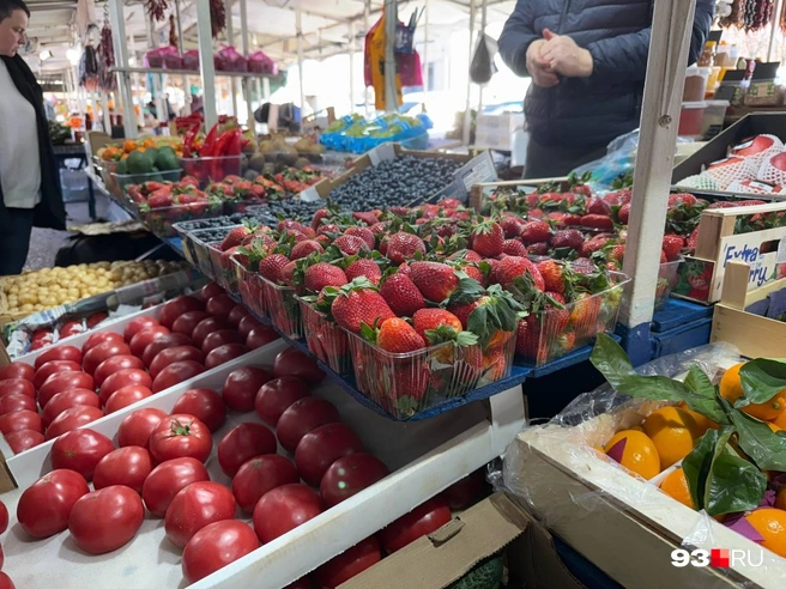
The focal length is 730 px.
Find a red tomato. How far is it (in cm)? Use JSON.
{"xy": [217, 547], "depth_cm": 72.4}
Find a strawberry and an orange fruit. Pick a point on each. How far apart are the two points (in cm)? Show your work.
Strawberry: pixel (360, 305), depth: about 71.0 cm
Orange fruit: pixel (671, 433), depth: about 77.8 cm
Difference across the image: about 35.5 cm
Depth difference = 77.8 - 71.0 = 6.8 cm
Total distance = sqrt(difference across the image^2 + depth difference^2) = sqrt(35.5^2 + 6.8^2) = 36.1 cm
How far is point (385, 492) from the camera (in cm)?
73.1
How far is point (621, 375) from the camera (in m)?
0.780
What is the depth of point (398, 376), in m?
0.671
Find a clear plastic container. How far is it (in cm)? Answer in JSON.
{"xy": [425, 372], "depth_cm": 68.1}
